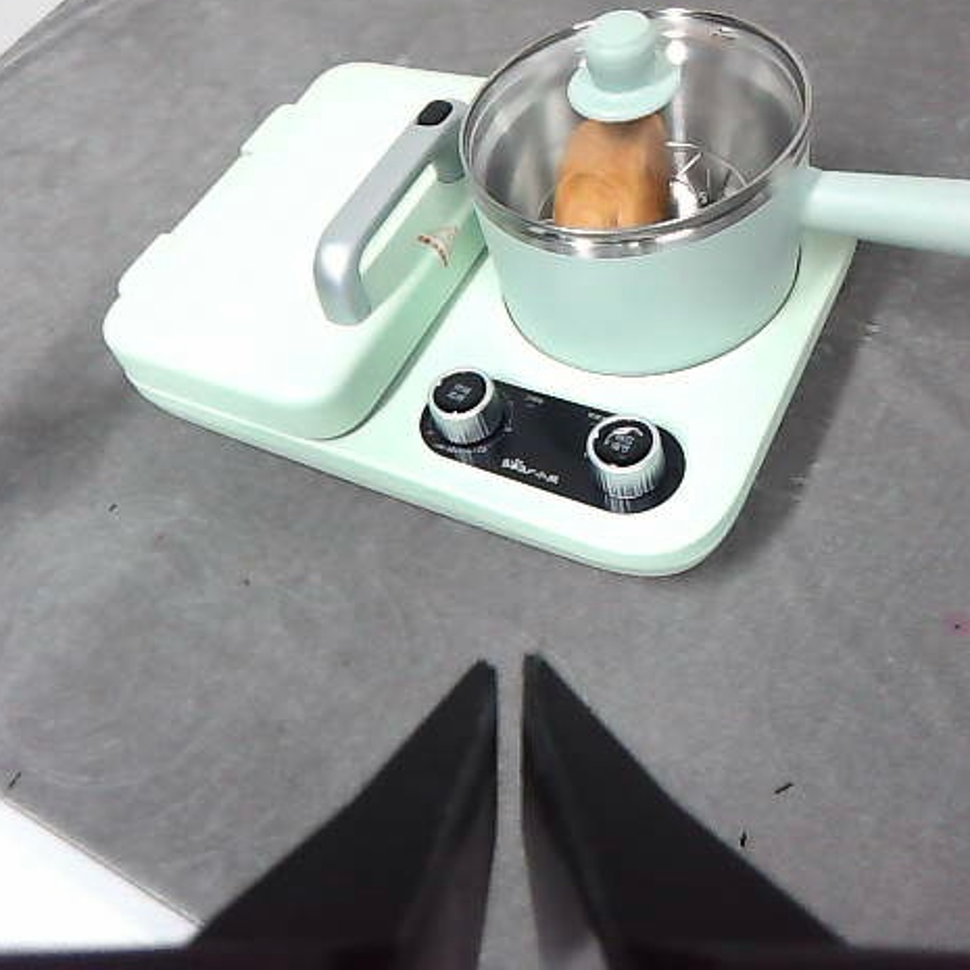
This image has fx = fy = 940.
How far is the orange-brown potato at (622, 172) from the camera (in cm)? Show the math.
Actual span ≈ 5.1 cm
Edge pixels: (560, 172), (670, 172)
Apparent span = 670 - 560 = 110 px
Distance = focal length × actual span / apparent span = 940 × 5.1 / 110 = 43.6 cm
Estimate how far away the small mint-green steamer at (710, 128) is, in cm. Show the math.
Actual span ≈ 15.0 cm
Edge pixels: (666, 11), (778, 308)
Apparent span = √((778 - 666)² + (308 - 11)²) = 317 px
Distance = focal length × actual span / apparent span = 940 × 15.0 / 317 = 44.5 cm
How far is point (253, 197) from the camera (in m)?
0.549
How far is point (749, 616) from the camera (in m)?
0.433
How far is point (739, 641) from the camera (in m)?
0.426
